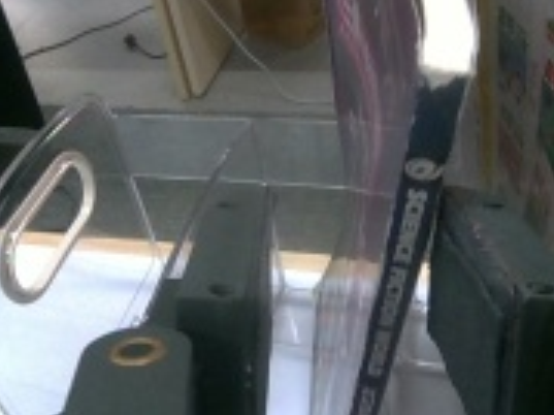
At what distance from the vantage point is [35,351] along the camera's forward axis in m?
0.312

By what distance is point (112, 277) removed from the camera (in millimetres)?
434

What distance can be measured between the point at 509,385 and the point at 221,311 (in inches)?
1.33

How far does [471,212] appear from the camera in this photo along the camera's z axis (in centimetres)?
9.0

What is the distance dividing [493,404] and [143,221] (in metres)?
0.344

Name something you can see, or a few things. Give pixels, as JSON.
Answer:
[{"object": "holder", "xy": [41, 243]}]

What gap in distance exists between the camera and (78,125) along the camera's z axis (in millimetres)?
329

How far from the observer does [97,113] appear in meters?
0.341

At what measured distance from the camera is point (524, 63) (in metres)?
0.192

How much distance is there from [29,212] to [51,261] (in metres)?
0.032

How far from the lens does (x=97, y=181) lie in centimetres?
35.1

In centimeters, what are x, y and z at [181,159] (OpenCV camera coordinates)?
(-5.1, -2.6, 35.9)

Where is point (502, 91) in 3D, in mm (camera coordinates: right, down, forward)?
(74, -38, 218)

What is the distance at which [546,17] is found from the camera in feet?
0.558
